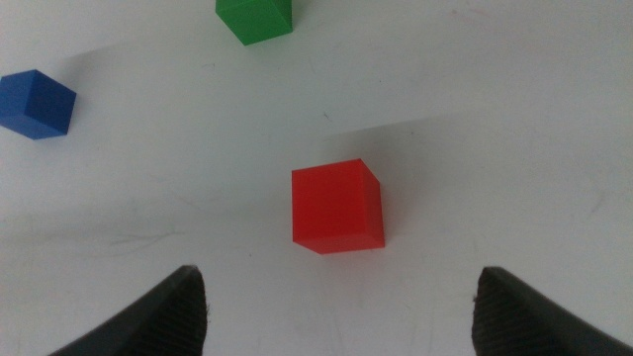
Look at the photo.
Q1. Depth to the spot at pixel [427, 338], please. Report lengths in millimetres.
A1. 284 millimetres

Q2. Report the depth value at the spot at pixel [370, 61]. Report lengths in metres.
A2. 0.370 metres

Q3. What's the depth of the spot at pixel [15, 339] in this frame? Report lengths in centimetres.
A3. 41.5 centimetres

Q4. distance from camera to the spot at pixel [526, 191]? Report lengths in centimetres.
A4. 29.1 centimetres

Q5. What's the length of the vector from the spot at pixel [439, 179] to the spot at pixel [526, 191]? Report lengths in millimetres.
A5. 55 millimetres

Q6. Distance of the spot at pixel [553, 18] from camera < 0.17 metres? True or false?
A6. False

